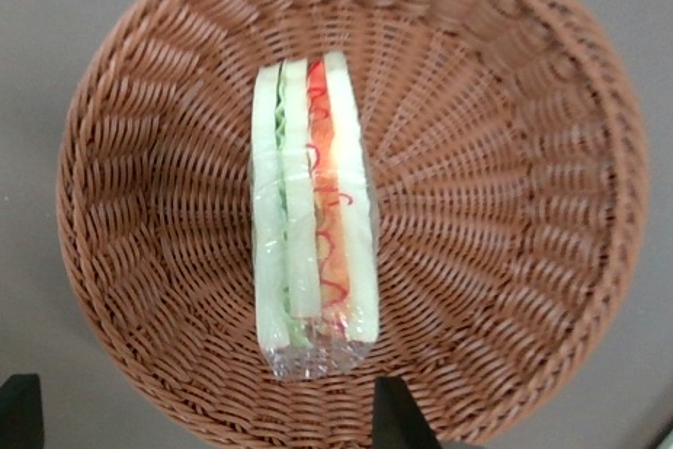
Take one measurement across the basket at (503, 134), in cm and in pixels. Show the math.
Actual size ≈ 29.0 cm
Edge pixels: (64, 260), (637, 112)
Apparent size = √((637 − 64)² + (260 − 112)²) = 592 px
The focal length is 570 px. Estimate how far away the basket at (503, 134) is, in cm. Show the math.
Distance = focal length × actual size / apparent size = 570 × 29.0 / 592 = 27.9 cm
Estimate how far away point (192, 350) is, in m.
0.334
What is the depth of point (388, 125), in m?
0.308
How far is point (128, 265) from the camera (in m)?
0.321
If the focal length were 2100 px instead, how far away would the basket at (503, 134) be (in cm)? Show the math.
Distance = focal length × actual size / apparent size = 2100 × 29.0 / 592 = 102.9 cm
